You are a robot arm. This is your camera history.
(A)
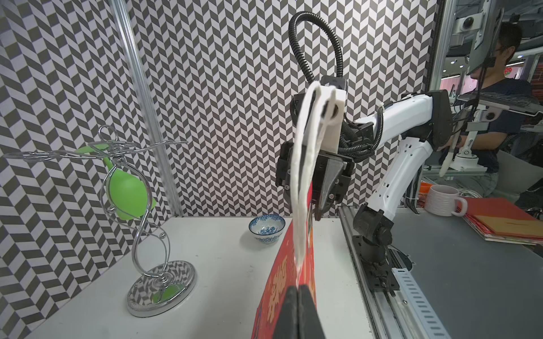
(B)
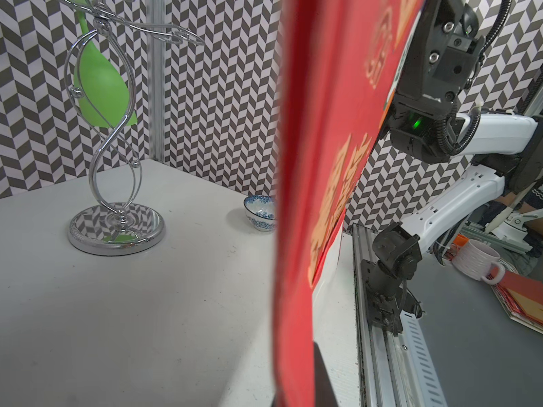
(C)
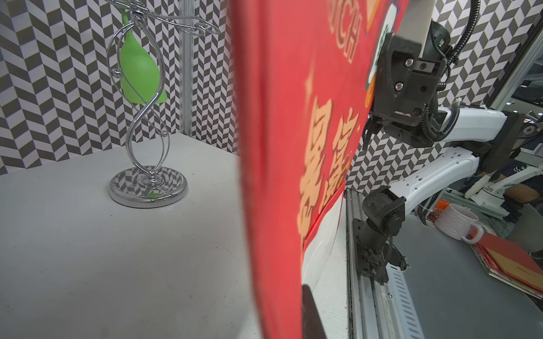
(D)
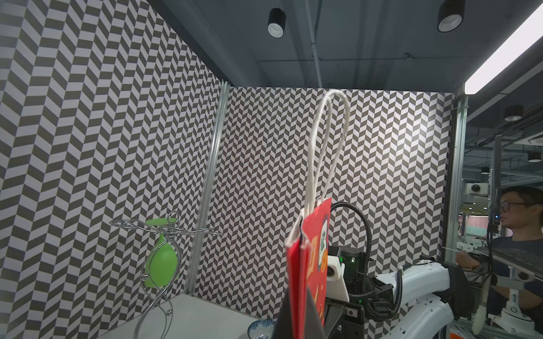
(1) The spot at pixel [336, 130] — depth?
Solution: 81.3 cm
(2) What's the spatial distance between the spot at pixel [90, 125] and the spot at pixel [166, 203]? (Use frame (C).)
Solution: 31.9 cm
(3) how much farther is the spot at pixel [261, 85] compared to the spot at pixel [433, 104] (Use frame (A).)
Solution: 28.2 cm
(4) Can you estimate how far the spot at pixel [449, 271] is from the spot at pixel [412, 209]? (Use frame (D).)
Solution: 30.3 cm
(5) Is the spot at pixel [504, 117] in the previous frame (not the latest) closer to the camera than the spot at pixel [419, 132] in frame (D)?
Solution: Yes
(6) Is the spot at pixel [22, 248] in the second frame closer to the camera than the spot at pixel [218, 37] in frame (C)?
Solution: Yes
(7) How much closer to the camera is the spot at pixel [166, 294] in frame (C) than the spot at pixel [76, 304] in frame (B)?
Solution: 5.2 cm
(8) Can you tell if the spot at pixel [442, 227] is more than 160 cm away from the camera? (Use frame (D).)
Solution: No
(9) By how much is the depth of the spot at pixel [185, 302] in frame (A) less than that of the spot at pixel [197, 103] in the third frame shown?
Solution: 33.1 cm
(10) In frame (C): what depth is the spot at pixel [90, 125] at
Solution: 49.7 cm
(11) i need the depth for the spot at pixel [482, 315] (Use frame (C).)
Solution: 40.7 cm
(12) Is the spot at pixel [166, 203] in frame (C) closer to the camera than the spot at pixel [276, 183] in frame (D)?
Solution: Yes
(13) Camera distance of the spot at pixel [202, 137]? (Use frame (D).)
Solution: 86.9 cm
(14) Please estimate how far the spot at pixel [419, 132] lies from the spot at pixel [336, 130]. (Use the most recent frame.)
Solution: 31.1 cm
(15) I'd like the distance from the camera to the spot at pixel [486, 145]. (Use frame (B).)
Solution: 33.3 cm
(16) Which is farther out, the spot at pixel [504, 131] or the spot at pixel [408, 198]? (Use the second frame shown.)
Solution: The spot at pixel [408, 198]
